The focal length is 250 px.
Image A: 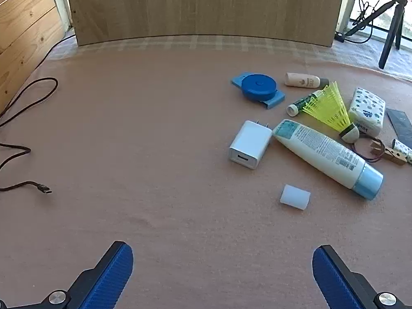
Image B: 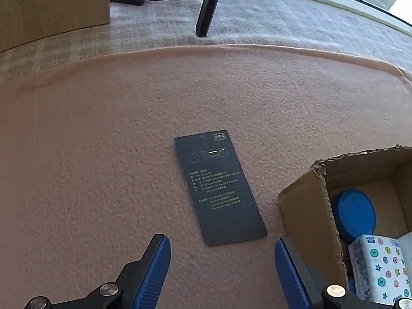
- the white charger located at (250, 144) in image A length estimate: 0.052 meters
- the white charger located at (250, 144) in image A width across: 0.036 meters
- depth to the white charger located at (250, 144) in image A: 0.273 meters
